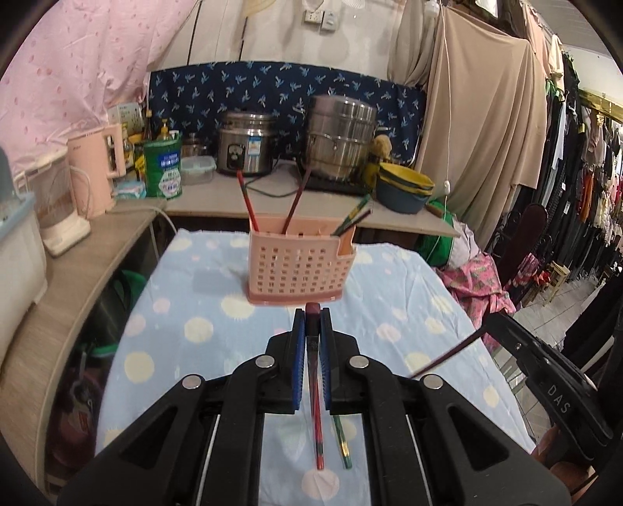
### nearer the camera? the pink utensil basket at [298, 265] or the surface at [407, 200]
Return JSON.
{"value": "pink utensil basket at [298, 265]"}

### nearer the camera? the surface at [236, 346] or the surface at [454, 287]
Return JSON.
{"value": "surface at [236, 346]"}

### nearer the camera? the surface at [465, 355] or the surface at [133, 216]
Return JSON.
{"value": "surface at [465, 355]"}

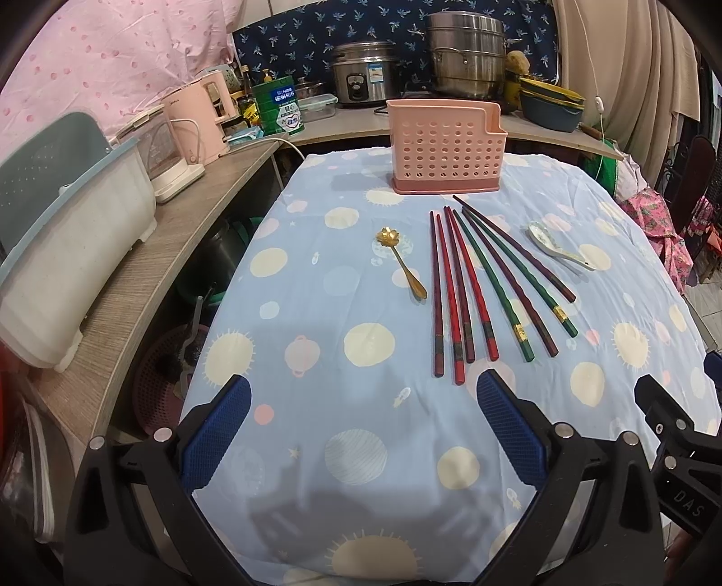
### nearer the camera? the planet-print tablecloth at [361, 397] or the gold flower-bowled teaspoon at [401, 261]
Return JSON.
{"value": "planet-print tablecloth"}

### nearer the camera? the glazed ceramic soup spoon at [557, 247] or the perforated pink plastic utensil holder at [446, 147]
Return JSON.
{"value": "glazed ceramic soup spoon"}

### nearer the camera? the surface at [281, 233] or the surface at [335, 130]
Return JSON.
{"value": "surface at [281, 233]"}

